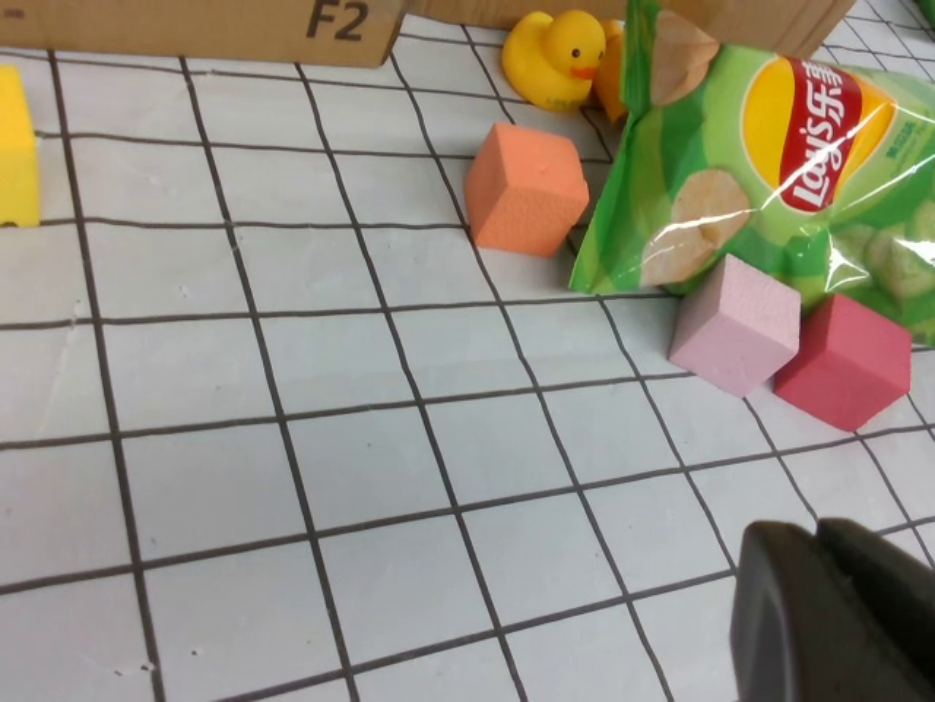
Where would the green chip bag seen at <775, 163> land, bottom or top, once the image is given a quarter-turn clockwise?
bottom

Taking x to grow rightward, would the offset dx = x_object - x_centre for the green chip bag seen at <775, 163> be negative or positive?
positive

